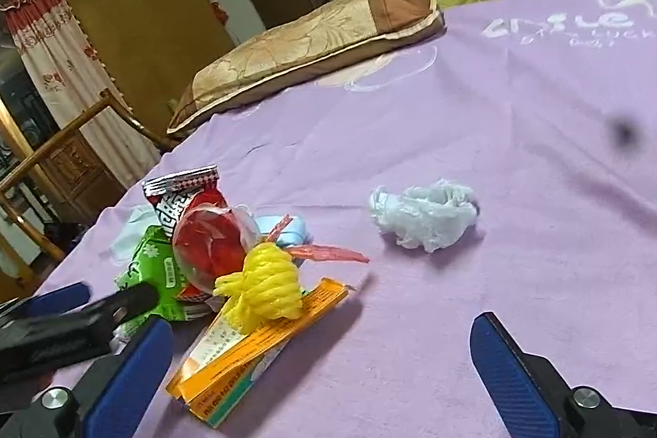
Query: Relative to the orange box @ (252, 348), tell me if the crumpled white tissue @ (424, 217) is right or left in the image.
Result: Right.
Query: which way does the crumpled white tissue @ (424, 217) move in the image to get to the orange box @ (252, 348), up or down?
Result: Down.
